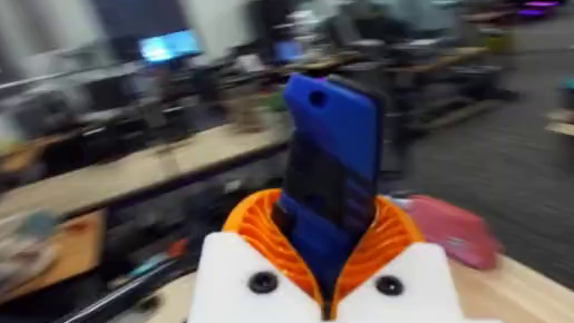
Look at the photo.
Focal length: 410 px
Q1. Let me know the depth of the point at x=112, y=100. Answer in meters.
A1. 4.18

Q2. How far is it from the point at x=226, y=50 over to the point at x=540, y=242 (meters)?
A2. 4.61

Q3. Of the two, the point at x=48, y=40 and the point at x=226, y=50, which one is farther back?
A3. point at x=226, y=50

Q4. Determine the distance from the point at x=323, y=33 to the point at x=567, y=213. Answer in meters.
A4. 3.36

Q5. Check whether the distance from the camera to the point at x=323, y=33 is below 8 m.
A5. Yep

Q6. Depth reading at the point at x=84, y=61 (meters)?
A6. 5.17

Q7. Quick check: how far is the point at x=48, y=40 from the point at x=112, y=100 (meters)?
A7. 1.54

Q8. i need the depth for the point at x=540, y=242
Answer in meters.
A8. 2.39

